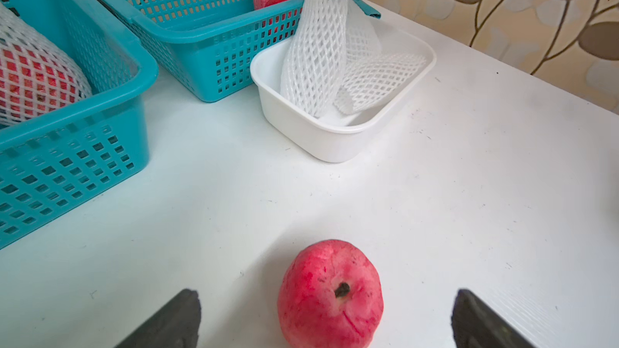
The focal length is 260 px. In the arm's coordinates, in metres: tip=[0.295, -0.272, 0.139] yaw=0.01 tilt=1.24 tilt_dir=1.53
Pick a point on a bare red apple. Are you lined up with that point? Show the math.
Bare red apple: pixel (330, 302)
Where the gripper would land if it went straight down: (310, 342)
Offset right in the picture ≈ 0.010 m
Offset up in the picture ≈ 0.017 m
Picture right, in the arm's axes = (cos(yaw), sin(yaw)) = (cos(0.01), sin(0.01)) = (1.000, 0.010)
Picture up, in the arm's axes = (-sin(yaw), cos(yaw)) = (-0.010, 1.000)
Move = offset right × picture right + offset up × picture up = 0.010 × (1.000, 0.010) + 0.017 × (-0.010, 1.000) = (0.010, 0.017) m
Target = tip + move = (0.295, -0.272) + (0.010, 0.017) = (0.305, -0.255) m
Length of the move = √(0.010² + 0.017²) = 0.01972 m
Lined up (within 0.02 m)? 0.01972 < 0.02, so yes
